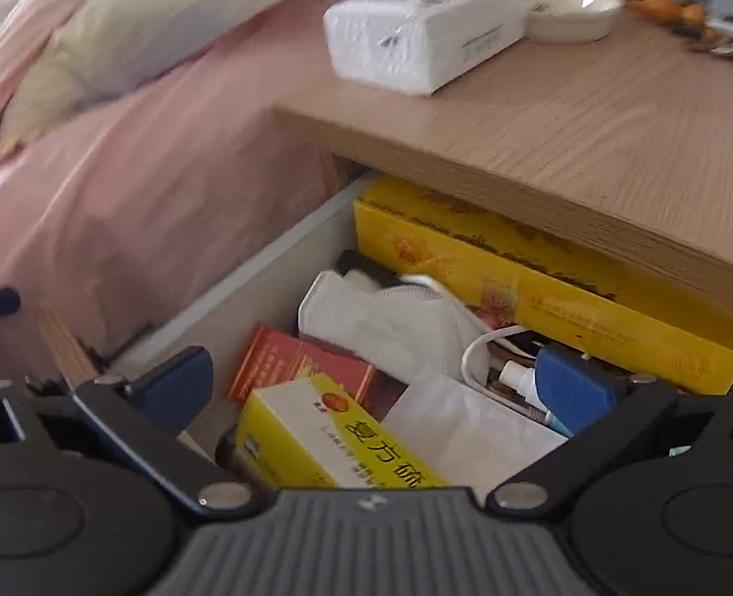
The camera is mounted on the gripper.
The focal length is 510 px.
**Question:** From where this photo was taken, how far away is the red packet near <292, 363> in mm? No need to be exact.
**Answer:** approx. 325 millimetres

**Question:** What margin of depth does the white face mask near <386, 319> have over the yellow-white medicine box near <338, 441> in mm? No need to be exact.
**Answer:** approx. 74 millimetres

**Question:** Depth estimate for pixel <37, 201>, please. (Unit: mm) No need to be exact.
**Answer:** approx. 355 millimetres

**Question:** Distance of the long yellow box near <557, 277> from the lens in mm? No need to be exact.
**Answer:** approx. 278 millimetres

